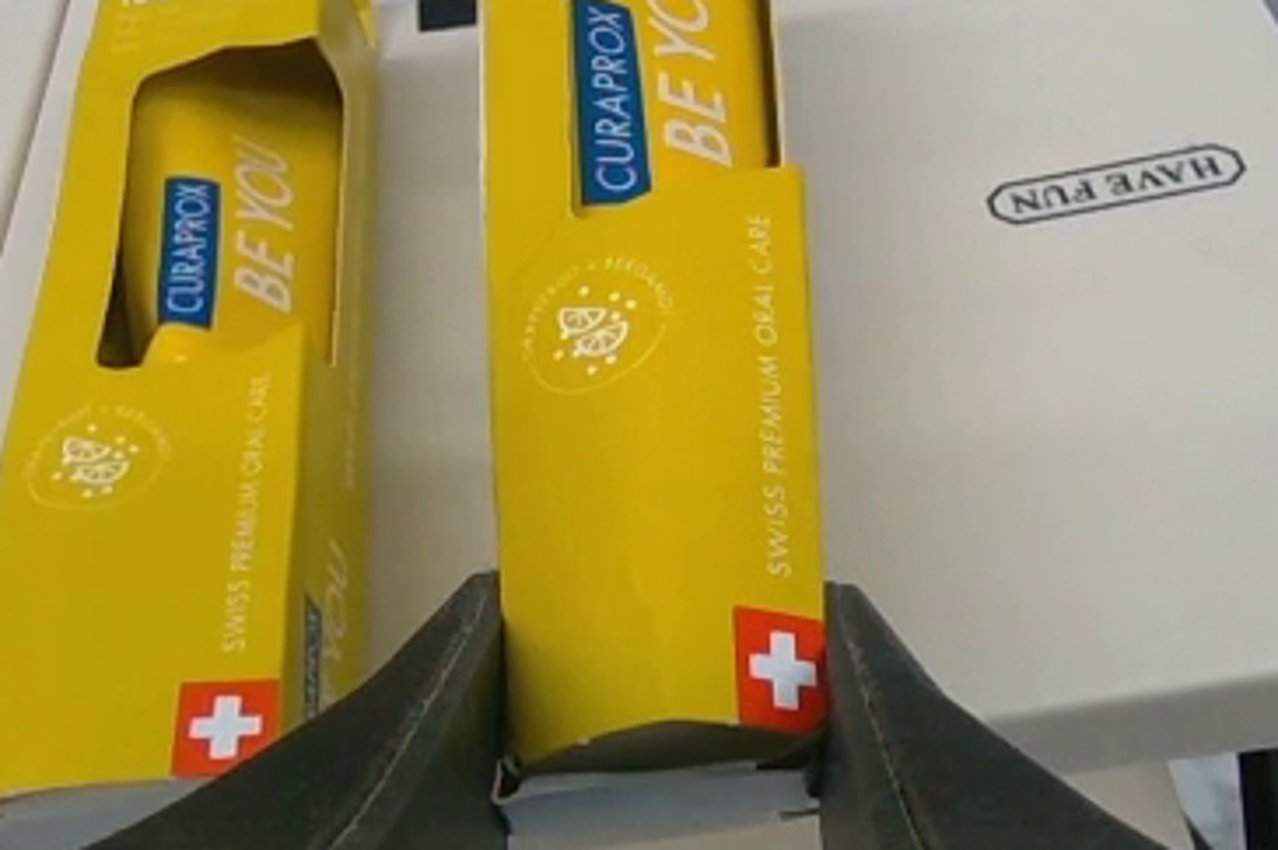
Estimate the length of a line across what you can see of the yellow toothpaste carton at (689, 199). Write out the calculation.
Physical size: about 3.5 cm
Edges: (489, 210), (804, 193)
Size in pixels = sqrt((804 - 489)^2 + (210 - 193)^2) = 315 px
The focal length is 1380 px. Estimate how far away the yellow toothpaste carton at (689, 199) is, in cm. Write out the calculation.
Distance = focal length * physical size / size in pixels = 1380 * 3.5 / 315 = 15.3 cm
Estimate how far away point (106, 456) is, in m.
0.159
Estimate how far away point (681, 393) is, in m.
0.141
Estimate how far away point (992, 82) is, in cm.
24.1
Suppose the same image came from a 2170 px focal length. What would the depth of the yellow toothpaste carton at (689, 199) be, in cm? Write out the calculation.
Distance = focal length * physical size / size in pixels = 2170 * 3.5 / 315 = 24.1 cm
